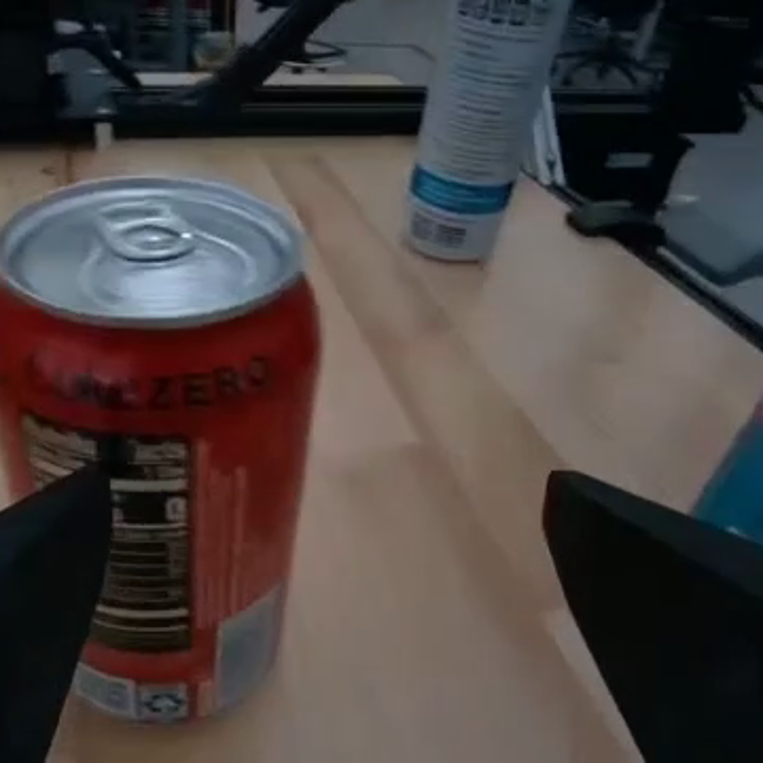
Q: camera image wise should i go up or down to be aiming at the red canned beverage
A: up
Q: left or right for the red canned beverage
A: left
